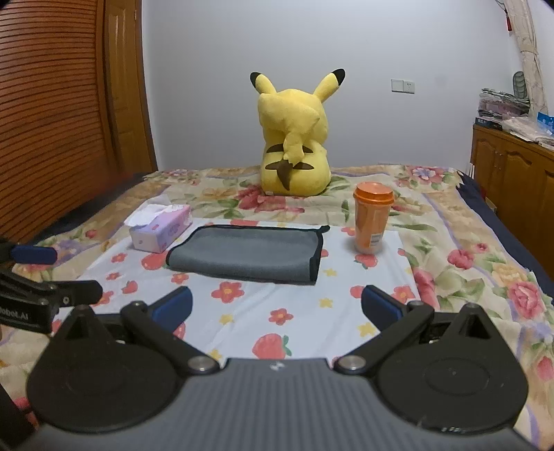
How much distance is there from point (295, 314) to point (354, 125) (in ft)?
5.170

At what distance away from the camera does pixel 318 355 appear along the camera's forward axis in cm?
30.6

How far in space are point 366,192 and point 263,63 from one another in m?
1.527

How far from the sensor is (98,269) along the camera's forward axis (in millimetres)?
481

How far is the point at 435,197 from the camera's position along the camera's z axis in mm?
784

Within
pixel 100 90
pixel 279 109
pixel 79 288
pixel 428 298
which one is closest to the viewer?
pixel 79 288

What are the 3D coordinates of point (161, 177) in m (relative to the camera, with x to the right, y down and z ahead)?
(-0.533, -0.228, 1.063)

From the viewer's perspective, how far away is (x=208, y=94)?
66.07 inches

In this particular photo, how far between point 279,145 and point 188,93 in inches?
53.71

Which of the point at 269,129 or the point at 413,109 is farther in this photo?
the point at 413,109

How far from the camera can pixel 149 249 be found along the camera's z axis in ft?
1.785

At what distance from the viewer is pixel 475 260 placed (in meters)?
0.472

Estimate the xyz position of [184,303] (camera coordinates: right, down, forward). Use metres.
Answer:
(-0.047, 0.038, 0.118)

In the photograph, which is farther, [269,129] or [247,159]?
[247,159]

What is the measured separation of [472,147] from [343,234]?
167.4cm

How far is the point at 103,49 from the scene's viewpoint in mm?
711

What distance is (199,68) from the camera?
1586 mm

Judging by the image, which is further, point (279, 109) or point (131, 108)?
point (131, 108)

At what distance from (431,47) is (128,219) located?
1983 mm

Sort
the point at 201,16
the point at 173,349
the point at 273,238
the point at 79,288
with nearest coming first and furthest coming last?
the point at 173,349 → the point at 79,288 → the point at 273,238 → the point at 201,16

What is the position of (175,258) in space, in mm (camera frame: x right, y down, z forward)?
(-207, 61, 480)

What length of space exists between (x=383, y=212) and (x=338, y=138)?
1.379m

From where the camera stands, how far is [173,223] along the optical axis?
0.578 meters
